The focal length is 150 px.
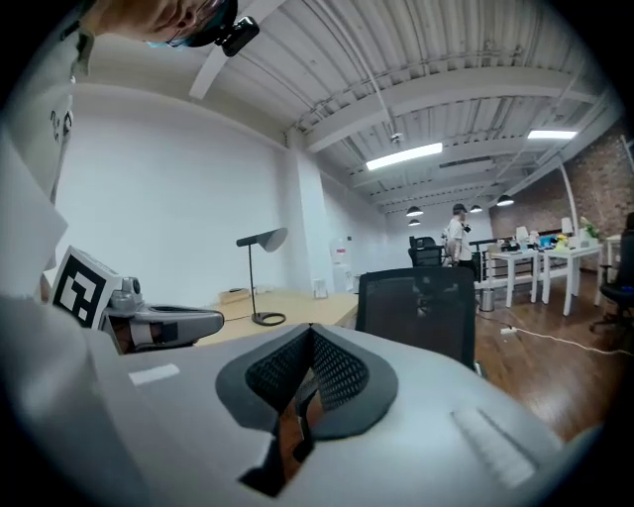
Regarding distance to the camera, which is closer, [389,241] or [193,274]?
[193,274]

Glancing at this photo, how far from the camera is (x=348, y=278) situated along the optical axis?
2.404 meters

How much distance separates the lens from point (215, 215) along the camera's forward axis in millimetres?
1190

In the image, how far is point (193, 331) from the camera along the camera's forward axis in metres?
0.122

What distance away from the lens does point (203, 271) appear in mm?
1068

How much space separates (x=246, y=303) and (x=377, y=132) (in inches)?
120.39

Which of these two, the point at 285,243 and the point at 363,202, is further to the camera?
the point at 363,202

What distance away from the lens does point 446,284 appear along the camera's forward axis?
0.452 metres

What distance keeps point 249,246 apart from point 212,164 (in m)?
1.070

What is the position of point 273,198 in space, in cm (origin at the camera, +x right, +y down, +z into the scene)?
(-50.4, -63.3, 175.5)

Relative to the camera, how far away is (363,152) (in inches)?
103.16

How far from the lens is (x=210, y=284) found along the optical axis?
1099 millimetres

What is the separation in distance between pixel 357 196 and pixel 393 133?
2441 millimetres

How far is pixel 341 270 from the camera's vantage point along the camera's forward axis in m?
2.356

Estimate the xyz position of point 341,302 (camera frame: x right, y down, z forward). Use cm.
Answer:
(17.3, 34.6, 94.0)

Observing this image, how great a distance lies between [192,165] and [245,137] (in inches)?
30.54

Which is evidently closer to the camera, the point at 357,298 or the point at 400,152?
the point at 357,298
